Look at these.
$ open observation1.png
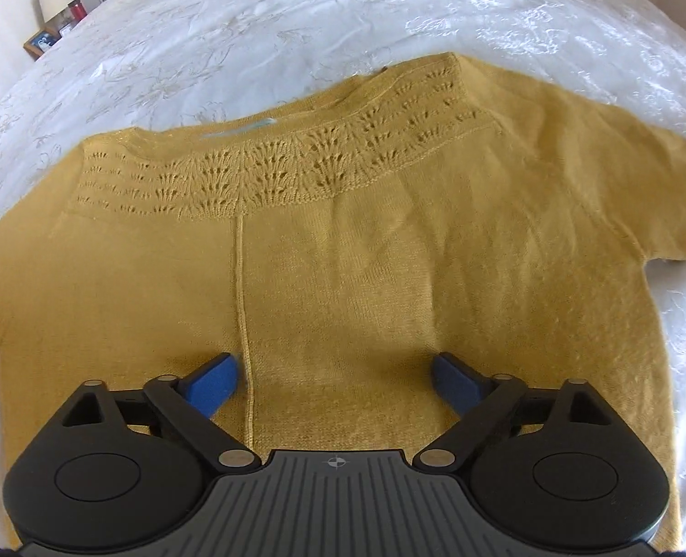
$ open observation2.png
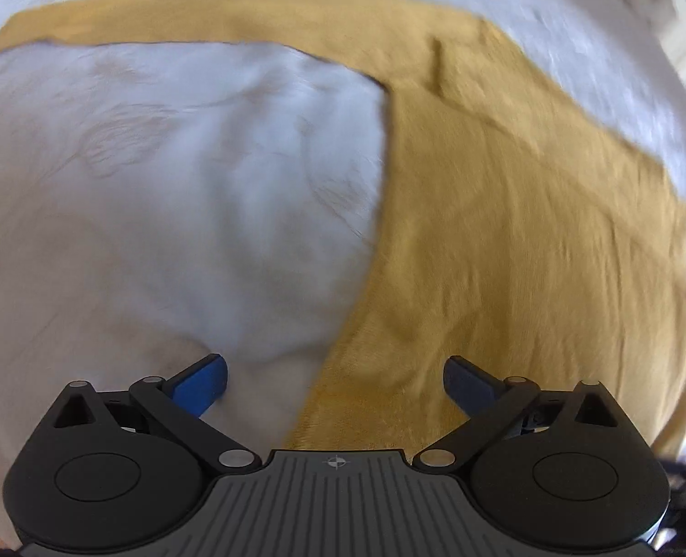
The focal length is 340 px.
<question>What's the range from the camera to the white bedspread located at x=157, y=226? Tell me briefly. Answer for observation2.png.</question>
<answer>Looks like 0.143 m.</answer>
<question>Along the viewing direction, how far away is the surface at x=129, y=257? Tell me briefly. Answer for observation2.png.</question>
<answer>It's about 0.140 m away.</answer>
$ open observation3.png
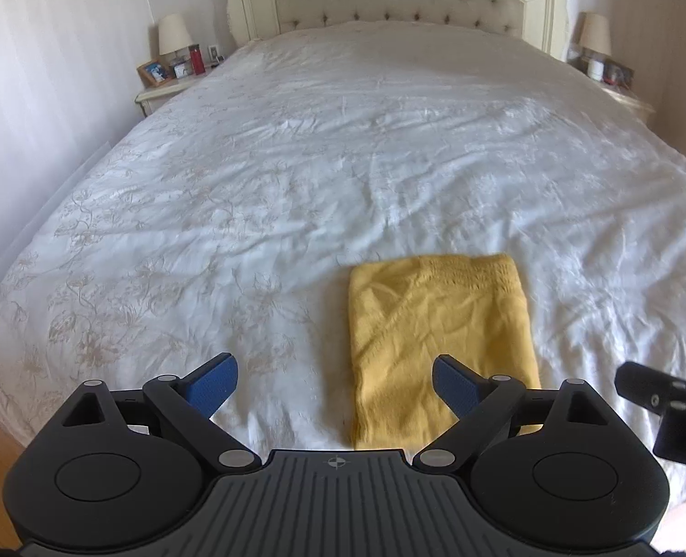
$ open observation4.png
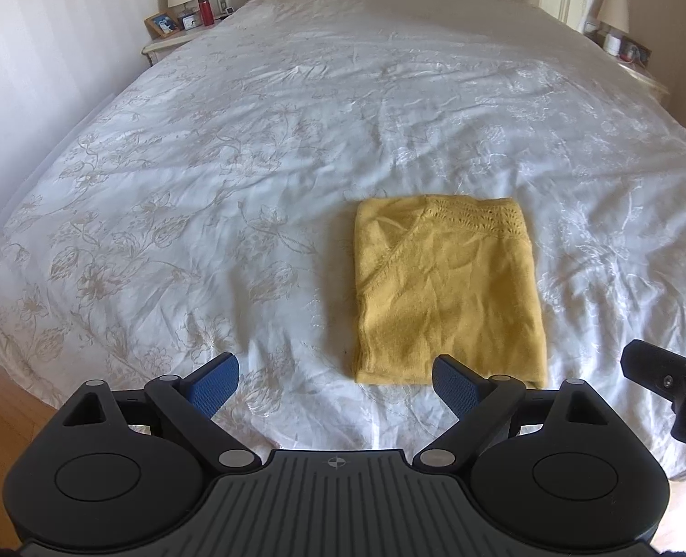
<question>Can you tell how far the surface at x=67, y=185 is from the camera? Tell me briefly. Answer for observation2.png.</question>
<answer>Approximately 0.139 m.</answer>
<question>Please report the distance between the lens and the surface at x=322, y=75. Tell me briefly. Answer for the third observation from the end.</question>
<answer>Looks like 0.184 m.</answer>
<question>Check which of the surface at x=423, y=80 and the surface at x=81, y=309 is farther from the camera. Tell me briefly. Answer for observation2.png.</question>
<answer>That's the surface at x=423, y=80.</answer>
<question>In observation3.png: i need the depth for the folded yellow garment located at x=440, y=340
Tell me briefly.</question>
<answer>The depth is 0.334 m.</answer>
